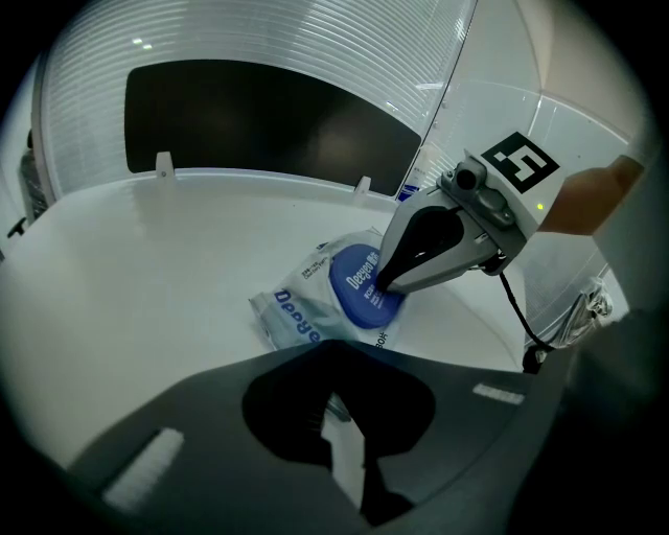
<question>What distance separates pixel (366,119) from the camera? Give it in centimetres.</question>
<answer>Roughly 30.9 cm</answer>
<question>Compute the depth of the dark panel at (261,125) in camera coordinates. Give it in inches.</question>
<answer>Roughly 9.7 in</answer>
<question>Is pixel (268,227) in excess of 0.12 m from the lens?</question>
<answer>Yes</answer>
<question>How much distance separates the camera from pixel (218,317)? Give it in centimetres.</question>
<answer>Roughly 9.3 cm</answer>
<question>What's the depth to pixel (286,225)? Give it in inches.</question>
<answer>Roughly 8.2 in</answer>
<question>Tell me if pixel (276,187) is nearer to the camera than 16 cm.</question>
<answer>No</answer>
